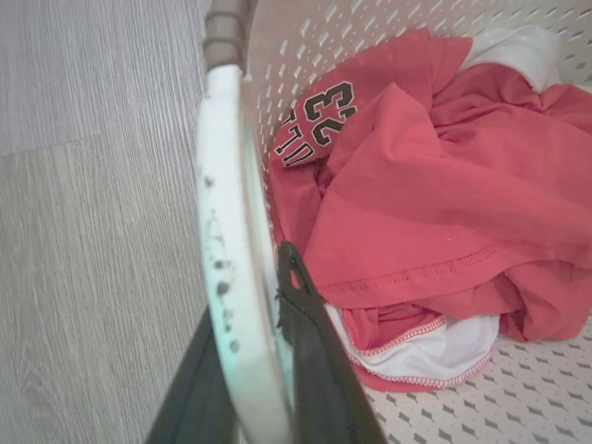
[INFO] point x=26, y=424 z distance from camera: 26.8 centimetres
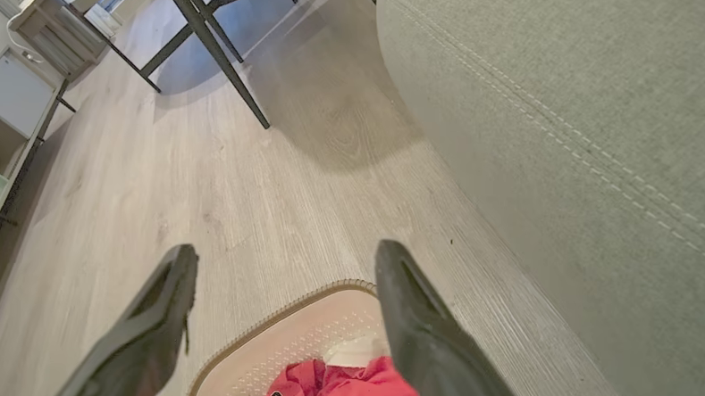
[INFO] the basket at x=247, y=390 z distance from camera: 55.6 centimetres
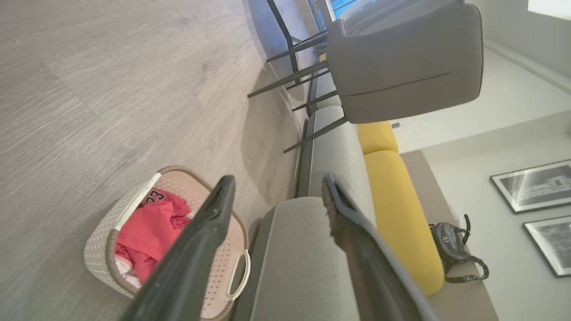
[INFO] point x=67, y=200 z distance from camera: 37.5 centimetres
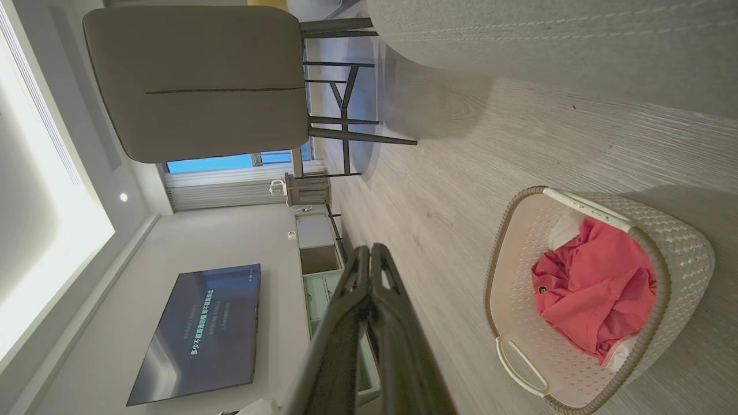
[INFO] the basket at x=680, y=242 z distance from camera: 29.1 centimetres
